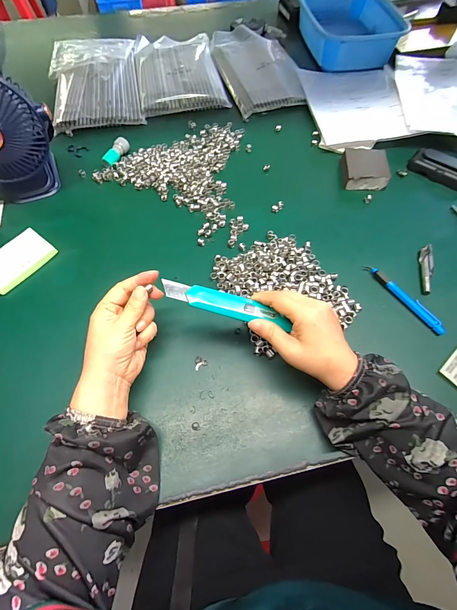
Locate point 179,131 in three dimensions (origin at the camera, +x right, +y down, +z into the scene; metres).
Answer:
(-0.098, -0.347, 0.590)

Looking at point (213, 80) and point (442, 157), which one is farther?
point (213, 80)

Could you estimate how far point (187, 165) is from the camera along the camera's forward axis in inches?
20.85

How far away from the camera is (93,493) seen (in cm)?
25.6

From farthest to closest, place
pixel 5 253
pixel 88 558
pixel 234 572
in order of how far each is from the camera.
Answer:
1. pixel 5 253
2. pixel 234 572
3. pixel 88 558

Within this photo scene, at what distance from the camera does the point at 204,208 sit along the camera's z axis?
485 millimetres

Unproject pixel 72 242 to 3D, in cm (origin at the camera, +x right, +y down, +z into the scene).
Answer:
(-24.2, -9.7, 45.6)

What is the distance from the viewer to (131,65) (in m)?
0.691

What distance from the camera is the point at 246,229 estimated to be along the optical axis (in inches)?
18.24

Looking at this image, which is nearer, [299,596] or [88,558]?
[88,558]

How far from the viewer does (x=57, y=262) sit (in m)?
0.440

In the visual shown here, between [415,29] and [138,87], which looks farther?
[415,29]

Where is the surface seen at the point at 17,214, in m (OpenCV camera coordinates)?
(-0.352, -0.152, 0.492)

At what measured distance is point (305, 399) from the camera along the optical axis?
1.123 ft

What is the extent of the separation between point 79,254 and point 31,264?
6.7cm

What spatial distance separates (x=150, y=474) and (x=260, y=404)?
136 millimetres

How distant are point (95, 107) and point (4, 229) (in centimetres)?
32.7

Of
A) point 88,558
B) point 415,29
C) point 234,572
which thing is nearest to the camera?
point 88,558

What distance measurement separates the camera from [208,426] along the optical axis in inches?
12.98

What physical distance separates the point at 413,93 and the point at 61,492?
132.1 cm

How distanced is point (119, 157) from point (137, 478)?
0.521 metres

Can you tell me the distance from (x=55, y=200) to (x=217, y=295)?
1.269 feet

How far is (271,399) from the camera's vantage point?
34.1 cm
